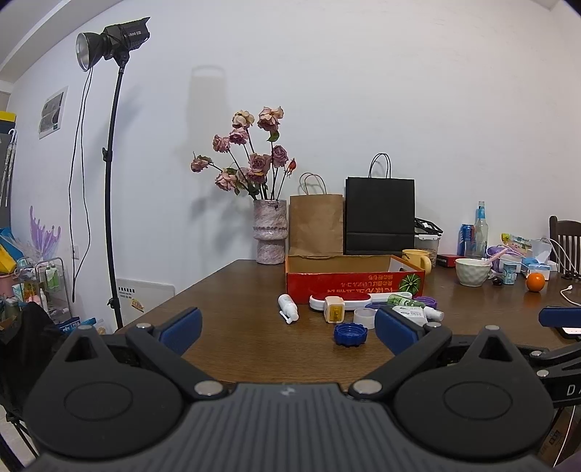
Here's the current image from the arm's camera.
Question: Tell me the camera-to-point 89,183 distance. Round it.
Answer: 124 cm.

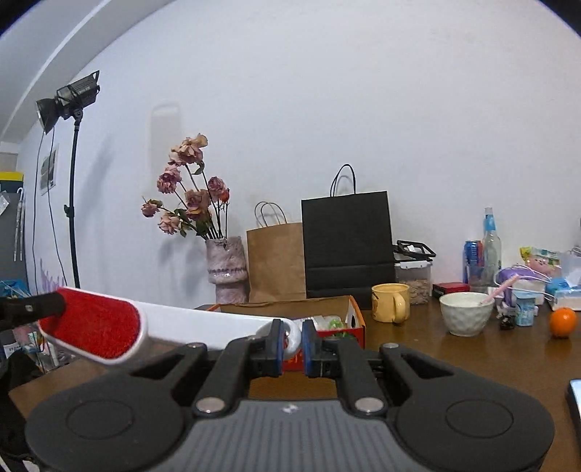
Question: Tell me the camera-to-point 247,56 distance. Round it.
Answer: 87 cm.

